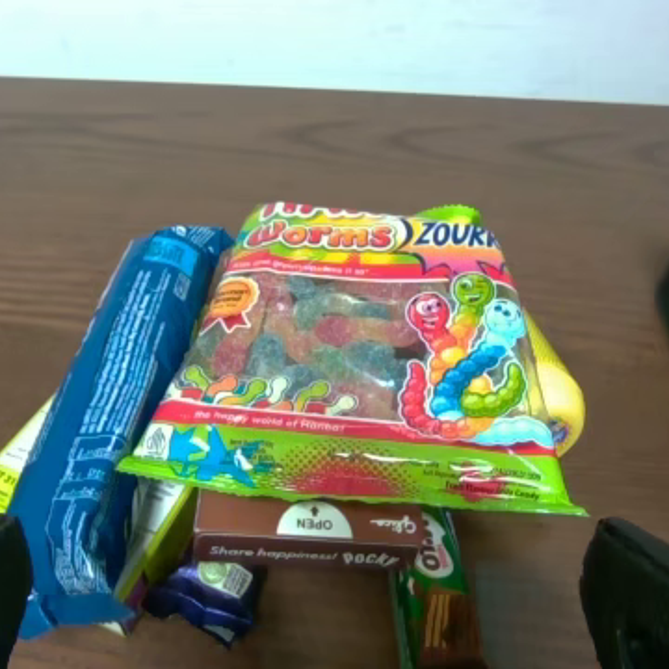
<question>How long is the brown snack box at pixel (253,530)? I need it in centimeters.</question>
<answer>approximately 7 centimeters</answer>
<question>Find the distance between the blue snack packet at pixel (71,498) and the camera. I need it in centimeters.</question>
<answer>approximately 18 centimeters</answer>
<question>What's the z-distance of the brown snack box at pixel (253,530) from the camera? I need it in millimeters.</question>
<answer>approximately 191 millimeters</answer>
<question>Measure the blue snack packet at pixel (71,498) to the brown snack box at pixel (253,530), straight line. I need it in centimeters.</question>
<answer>approximately 6 centimeters</answer>
